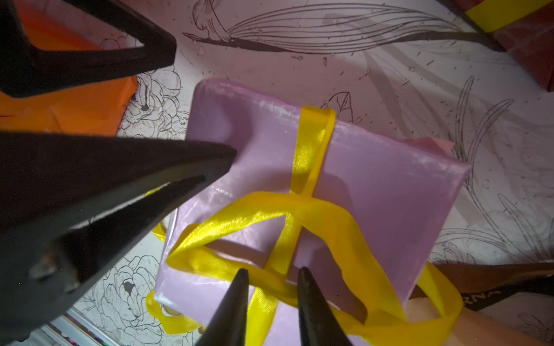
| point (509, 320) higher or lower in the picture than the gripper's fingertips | lower |
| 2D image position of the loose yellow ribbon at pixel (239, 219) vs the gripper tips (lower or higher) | higher |
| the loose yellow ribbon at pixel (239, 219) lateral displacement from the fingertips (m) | left: 0.015 |
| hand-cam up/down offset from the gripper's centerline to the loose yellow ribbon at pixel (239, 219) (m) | up: 0.030 |
